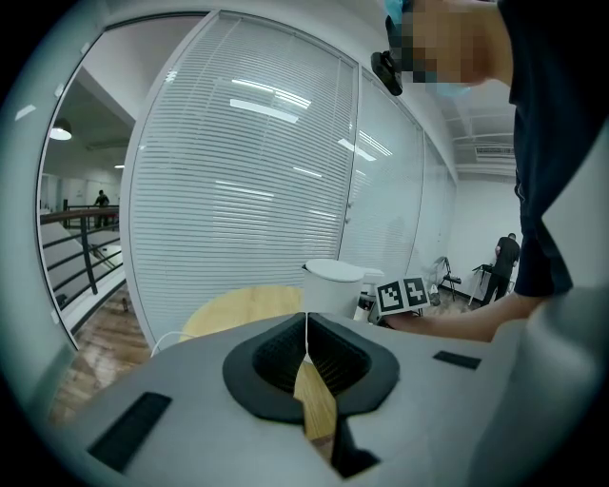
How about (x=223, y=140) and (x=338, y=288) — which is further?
(x=223, y=140)

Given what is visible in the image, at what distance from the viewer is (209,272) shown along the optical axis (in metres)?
0.58

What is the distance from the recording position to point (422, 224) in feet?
4.86

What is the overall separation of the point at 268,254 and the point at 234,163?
1.499 feet

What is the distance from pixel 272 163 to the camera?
2.032 ft

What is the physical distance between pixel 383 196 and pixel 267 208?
2.854 feet

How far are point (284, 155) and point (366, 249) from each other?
82.8cm

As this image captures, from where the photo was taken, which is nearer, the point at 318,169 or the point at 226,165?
the point at 226,165

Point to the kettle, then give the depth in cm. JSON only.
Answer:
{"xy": [330, 285], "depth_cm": 25.2}

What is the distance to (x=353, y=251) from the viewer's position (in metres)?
0.95

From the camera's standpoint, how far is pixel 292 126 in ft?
2.02

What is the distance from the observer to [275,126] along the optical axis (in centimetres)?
58.3

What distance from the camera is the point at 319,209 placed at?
778 mm

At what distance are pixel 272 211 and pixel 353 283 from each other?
1.745ft

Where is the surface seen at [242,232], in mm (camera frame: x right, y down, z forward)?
(-295, -44, 622)

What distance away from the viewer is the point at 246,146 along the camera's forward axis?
0.55 m

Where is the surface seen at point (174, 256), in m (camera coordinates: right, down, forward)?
(-0.581, 0.062, 0.498)

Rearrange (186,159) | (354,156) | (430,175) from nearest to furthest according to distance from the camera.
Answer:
1. (186,159)
2. (354,156)
3. (430,175)
